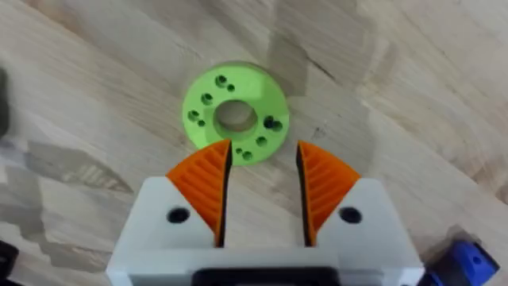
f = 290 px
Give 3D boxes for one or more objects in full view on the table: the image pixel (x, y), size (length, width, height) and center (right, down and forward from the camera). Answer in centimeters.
- green round disc: [247, 83]; [8.5, 8.1, 2.0]; [-1.3, -2.7, 24.3] cm

